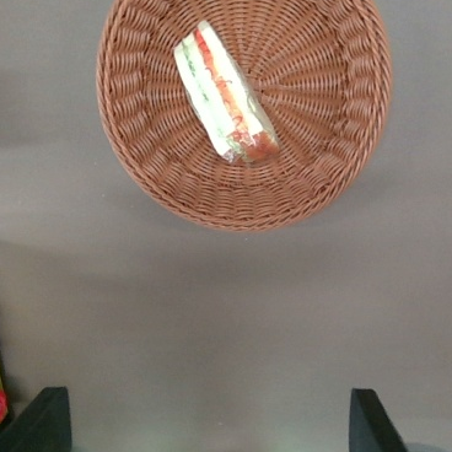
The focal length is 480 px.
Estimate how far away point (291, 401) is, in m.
0.657
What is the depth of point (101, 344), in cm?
63.6
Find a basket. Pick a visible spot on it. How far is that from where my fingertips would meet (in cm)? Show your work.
Where the fingertips would meet: at (213, 396), depth ≈ 16.3 cm
Basket: at (331, 128), depth ≈ 52.1 cm
Ahead = object depth − fingertip depth = 52.1 − 16.3 = 35.8 cm
Right of the fingertips ≈ 10.2 cm
Down from the fingertips ≈ -17.8 cm
Straight-line distance = √(ahead² + right² + down²) = √(35.8² + 10.2² + (-17.8)²) = 41.3 cm
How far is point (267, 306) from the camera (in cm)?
61.0
